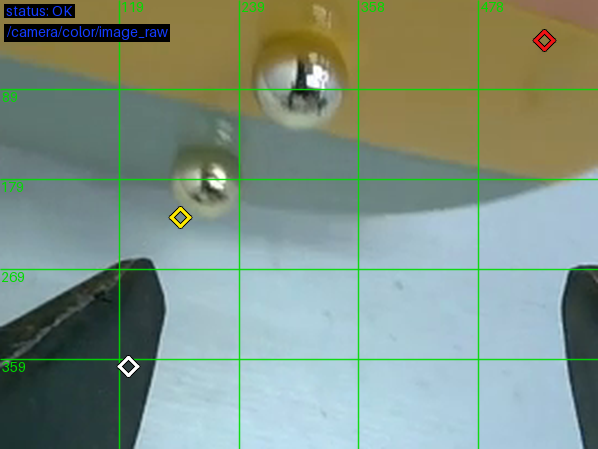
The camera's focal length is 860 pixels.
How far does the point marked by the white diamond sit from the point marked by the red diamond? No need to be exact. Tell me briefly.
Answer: approx 12 centimeters
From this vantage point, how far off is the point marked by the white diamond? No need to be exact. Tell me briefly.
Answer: It's 14 centimeters away.
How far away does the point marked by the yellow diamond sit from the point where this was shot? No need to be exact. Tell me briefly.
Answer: It's about 33 centimeters away.
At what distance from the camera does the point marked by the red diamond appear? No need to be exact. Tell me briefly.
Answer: 19 centimeters, roughly.
